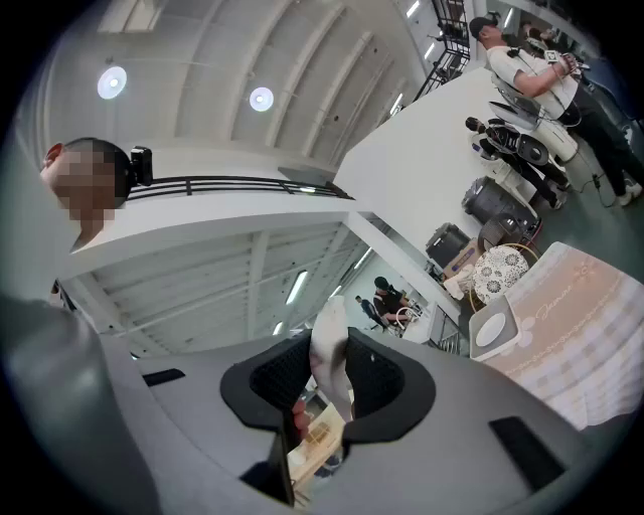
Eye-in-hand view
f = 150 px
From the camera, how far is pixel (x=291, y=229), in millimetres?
2223 millimetres
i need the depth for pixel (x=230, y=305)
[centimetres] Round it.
232 centimetres
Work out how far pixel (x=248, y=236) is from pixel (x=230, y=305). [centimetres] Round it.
144 centimetres
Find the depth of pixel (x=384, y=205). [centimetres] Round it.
288 centimetres
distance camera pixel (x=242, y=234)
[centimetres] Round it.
165 centimetres
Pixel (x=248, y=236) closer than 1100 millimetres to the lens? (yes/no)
no
